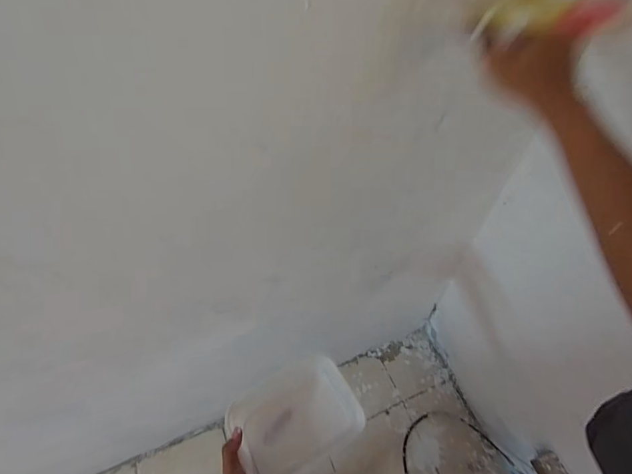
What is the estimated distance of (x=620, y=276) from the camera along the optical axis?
33.9cm

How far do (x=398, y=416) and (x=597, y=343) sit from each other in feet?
2.809

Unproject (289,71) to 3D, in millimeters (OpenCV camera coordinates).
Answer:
(-26, -167, 372)

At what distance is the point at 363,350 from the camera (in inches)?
57.77

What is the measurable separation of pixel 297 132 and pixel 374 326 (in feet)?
3.802

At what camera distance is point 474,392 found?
1.314 metres

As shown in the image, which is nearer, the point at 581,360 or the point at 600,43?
the point at 600,43

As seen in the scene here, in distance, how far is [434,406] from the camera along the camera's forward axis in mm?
1383

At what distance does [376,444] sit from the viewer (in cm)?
134.5

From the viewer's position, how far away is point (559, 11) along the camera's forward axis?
0.278 metres

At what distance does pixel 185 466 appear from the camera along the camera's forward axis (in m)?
1.334

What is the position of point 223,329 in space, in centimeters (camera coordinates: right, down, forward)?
(-18.3, 17.9, 76.9)

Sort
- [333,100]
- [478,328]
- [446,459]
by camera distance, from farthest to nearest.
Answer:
[446,459], [478,328], [333,100]

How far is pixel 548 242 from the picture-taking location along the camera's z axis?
0.719 m

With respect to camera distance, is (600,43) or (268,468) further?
(268,468)

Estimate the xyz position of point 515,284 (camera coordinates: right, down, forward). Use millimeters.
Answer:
(407, 94, 811)

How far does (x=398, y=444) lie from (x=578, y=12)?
1362 millimetres

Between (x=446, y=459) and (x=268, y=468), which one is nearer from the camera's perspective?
(x=268, y=468)

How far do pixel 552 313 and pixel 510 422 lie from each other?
0.568 m

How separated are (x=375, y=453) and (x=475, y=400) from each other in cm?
37.2

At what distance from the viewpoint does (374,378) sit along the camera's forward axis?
1436mm

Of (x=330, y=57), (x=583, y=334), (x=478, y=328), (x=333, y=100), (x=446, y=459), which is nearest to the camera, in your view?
(x=330, y=57)

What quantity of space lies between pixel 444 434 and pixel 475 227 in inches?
32.76
